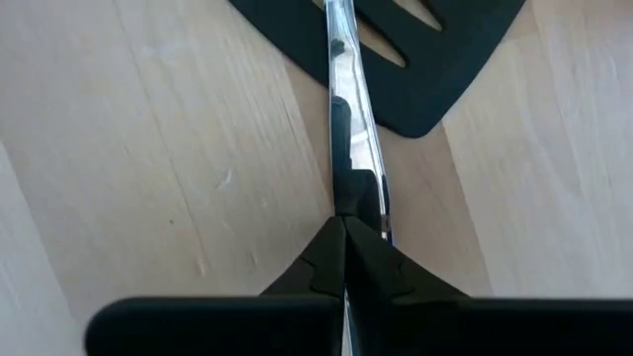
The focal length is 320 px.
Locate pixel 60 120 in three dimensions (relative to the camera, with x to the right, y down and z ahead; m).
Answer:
(-0.078, -0.017, 0.097)

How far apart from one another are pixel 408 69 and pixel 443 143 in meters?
0.028

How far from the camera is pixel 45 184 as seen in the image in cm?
9.8

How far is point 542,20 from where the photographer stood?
4.40 inches

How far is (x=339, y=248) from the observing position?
80 mm

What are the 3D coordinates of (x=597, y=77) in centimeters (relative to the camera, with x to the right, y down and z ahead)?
(10.3, -3.6, 11.5)

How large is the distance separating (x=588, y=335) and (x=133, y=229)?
10.9 cm

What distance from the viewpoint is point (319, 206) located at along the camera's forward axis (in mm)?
105

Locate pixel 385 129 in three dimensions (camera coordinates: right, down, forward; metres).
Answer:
(0.023, -0.016, 0.106)

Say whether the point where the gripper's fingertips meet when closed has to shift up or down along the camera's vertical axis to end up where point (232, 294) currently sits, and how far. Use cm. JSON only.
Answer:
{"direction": "down", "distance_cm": 2.0}

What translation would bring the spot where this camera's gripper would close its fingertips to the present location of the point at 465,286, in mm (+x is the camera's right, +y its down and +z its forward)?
(44, 21, 6)

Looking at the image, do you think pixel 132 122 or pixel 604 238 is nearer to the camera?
pixel 132 122

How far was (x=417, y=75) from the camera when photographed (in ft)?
0.340

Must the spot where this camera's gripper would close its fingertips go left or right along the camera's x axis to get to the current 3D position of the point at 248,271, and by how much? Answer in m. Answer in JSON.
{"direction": "left", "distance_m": 0.032}

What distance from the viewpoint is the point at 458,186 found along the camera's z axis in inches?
4.42

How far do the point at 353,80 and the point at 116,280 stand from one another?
9.8cm

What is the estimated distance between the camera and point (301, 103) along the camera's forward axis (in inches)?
4.02

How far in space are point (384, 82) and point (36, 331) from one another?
0.444 feet

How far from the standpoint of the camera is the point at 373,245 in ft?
0.268

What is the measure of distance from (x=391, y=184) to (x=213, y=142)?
0.193 feet

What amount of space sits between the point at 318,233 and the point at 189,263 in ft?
0.146

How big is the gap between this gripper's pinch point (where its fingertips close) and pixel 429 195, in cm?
3.1

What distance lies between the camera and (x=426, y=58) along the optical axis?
0.104 m

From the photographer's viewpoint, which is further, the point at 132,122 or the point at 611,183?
the point at 611,183
